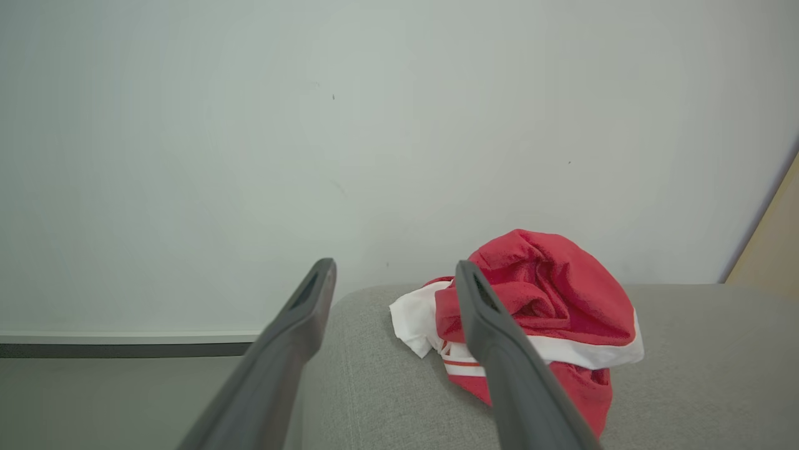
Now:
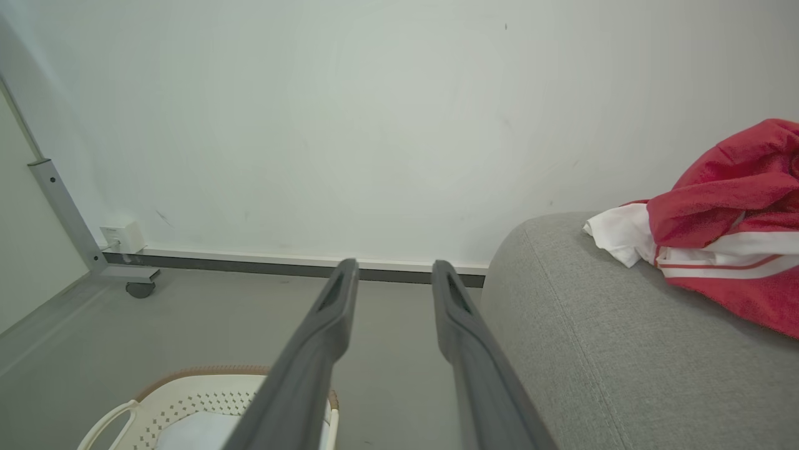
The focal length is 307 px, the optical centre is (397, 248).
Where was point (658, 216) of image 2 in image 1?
[438, 313]
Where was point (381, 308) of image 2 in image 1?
[198, 392]
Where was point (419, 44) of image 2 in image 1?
[238, 99]
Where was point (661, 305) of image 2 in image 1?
[442, 405]
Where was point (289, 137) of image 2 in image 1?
[68, 183]
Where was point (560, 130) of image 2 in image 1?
[388, 199]
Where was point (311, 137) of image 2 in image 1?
[98, 185]
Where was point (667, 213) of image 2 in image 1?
[442, 312]
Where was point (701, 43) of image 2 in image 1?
[498, 136]
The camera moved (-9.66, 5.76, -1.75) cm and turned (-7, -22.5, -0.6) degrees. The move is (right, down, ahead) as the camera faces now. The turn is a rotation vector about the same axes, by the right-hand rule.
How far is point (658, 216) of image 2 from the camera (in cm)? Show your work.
In image 1: (438, 313)
Lens distortion: too large to triangulate
Estimated depth: about 27.6 cm
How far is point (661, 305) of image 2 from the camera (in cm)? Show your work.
In image 1: (442, 405)
Lens distortion: too large to triangulate
Estimated depth: about 26.9 cm
